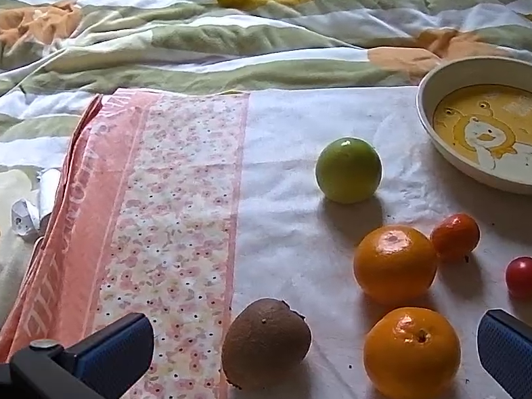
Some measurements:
<question>Is the orange at <413, 352>'s center x pixel coordinate less than the kiwi's?</question>
<answer>no</answer>
<question>To put a marker next to the orange at <413, 352> on the side farthest from the kiwi, should it go on the left or right of the orange at <413, 352> in the photo?</question>
<answer>right</answer>
